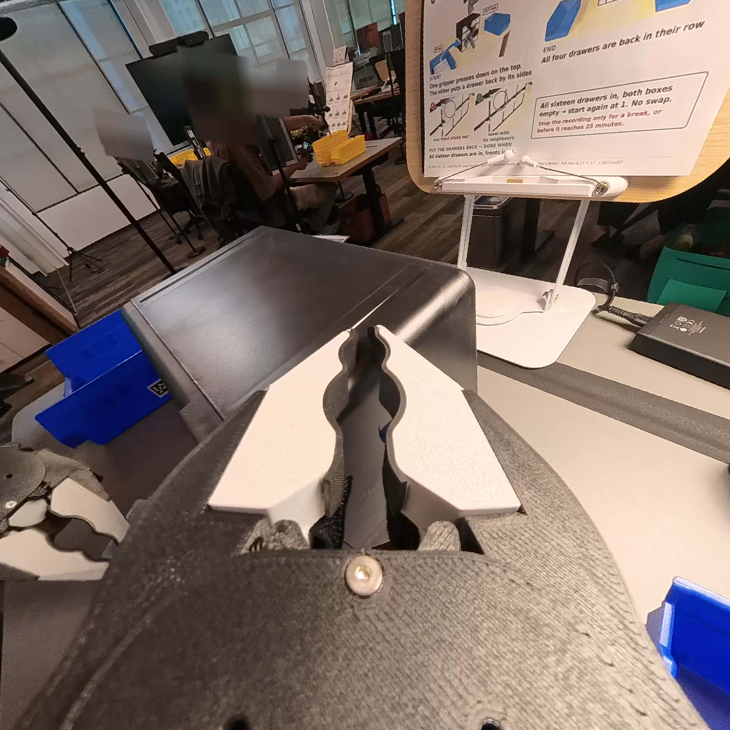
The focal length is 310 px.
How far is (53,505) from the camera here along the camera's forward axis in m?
0.266

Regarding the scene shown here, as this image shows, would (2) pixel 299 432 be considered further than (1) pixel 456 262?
No

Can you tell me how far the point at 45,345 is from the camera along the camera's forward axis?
303.5 cm

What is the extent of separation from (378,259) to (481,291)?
1.067 ft

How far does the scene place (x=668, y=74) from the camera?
24.1 centimetres

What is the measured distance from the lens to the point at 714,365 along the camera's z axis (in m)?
0.293

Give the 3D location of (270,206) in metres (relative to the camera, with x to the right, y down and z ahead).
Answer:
(-0.673, -1.126, 2.173)

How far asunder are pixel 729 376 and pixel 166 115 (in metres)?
6.627

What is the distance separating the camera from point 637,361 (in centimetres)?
33.8

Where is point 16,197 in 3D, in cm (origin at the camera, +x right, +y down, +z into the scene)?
(-521.7, -250.2, 458.5)

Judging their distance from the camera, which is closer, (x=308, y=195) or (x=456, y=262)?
(x=456, y=262)

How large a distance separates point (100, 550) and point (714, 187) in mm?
1838

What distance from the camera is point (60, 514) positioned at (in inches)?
10.50

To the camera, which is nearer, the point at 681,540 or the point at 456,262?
the point at 681,540

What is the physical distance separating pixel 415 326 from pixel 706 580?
278 mm

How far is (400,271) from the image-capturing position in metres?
0.193

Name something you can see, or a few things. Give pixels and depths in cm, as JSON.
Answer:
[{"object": "white stand", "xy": [529, 185], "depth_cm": 33.5}, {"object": "blue bin", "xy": [99, 395], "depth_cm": 43.8}]

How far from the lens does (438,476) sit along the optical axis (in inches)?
2.81
